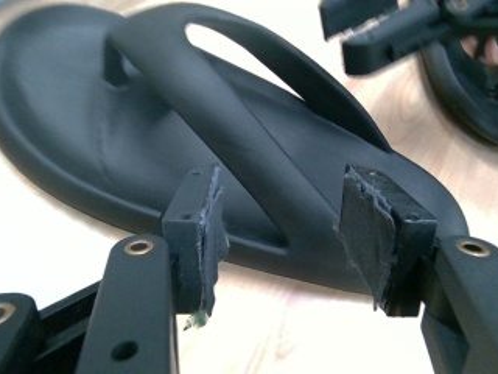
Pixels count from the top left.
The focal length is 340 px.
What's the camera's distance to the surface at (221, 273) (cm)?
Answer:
The depth is 17.3 cm.
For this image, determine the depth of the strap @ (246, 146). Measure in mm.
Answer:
Around 142 mm.
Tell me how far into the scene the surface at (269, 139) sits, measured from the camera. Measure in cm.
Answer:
The depth is 14.4 cm.
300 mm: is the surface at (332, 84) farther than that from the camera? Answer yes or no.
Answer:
no
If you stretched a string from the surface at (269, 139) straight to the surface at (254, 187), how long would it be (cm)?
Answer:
I'd say 2.2 cm.
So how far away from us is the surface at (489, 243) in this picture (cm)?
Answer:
About 7.1 cm.
